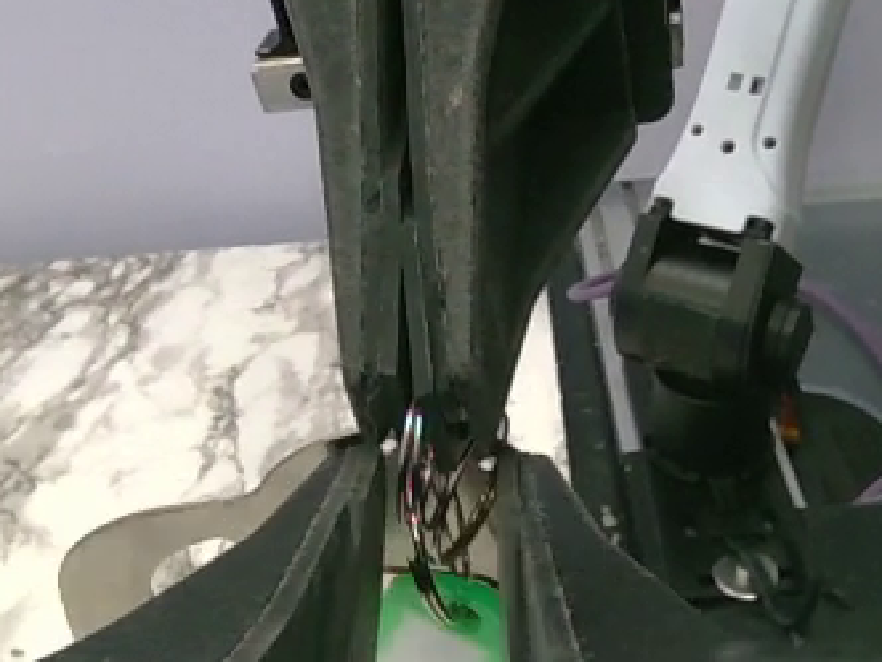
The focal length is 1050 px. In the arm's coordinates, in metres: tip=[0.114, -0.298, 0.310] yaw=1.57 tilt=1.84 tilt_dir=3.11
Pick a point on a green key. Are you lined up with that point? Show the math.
Green key: pixel (431, 660)
Where the gripper would land if lowered vertically: (440, 477)
Error right in the image ≈ -0.003 m
Error up in the image ≈ -0.015 m
Image right, in the arm's axes = (cos(yaw), sin(yaw)) = (cos(1.57), sin(1.57)) = (0.001, 1.000)
Image up, in the arm's axes = (-sin(yaw), cos(yaw)) = (-1.000, 0.001)
Move = error right × image right + error up × image up = -0.003 × (0.001, 1.000) + (-0.015) × (-1.000, 0.001) = (0.015, -0.003) m
Target = tip + move = (0.114, -0.298) + (0.015, -0.003) = (0.129, -0.301) m
Distance to move = √(0.015² + (-0.003)²) = 0.015 m
Lined up (within 0.02 m)? 0.015 < 0.02, so yes
